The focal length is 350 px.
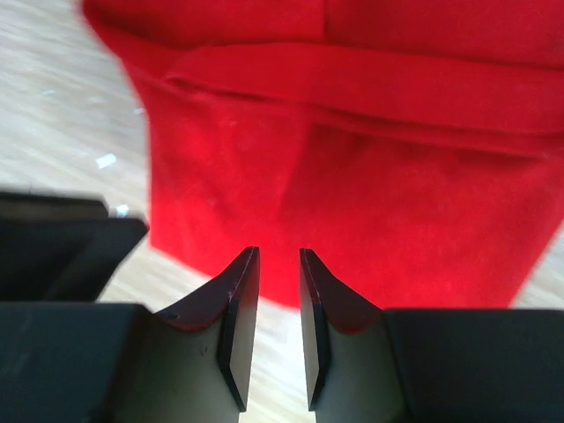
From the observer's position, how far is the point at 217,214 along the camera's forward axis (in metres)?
0.213

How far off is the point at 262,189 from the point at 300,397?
0.203 m

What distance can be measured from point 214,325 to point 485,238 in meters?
0.152

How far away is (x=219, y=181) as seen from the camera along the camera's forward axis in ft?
0.662

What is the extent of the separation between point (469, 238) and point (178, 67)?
0.169 m

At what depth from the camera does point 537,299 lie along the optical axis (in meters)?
0.176

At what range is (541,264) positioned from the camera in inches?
6.60

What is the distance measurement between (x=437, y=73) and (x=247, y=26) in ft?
0.289

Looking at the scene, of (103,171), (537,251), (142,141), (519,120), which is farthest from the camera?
(103,171)

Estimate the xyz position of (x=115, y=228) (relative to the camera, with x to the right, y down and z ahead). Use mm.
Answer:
(-81, 9, 167)

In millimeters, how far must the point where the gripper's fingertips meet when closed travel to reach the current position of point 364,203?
56

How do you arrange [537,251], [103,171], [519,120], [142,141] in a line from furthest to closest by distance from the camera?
[103,171] → [142,141] → [537,251] → [519,120]

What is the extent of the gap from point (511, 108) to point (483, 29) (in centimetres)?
3.3

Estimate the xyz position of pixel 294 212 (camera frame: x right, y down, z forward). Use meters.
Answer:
(0.006, 0.001, 0.192)

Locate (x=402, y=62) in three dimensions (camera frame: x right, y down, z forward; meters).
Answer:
(0.050, -0.063, 0.144)

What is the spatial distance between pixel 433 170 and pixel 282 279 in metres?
0.110

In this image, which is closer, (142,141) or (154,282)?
(142,141)

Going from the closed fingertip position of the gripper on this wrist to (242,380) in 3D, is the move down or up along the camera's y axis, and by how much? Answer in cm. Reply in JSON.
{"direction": "down", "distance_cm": 3.0}

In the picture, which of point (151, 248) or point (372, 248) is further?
point (151, 248)

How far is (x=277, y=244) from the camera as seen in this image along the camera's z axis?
8.11 inches

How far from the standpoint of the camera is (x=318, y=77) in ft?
0.502

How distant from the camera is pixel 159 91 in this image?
19.2 cm

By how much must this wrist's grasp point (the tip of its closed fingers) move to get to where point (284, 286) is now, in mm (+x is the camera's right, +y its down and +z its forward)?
(3, 30, 71)

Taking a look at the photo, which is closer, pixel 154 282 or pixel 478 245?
pixel 478 245

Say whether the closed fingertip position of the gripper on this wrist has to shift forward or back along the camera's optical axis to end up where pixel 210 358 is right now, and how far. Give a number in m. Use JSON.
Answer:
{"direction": "back", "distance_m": 0.092}

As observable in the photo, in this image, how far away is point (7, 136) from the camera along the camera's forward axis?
29.0 cm

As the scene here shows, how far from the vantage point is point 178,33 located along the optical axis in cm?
17.5
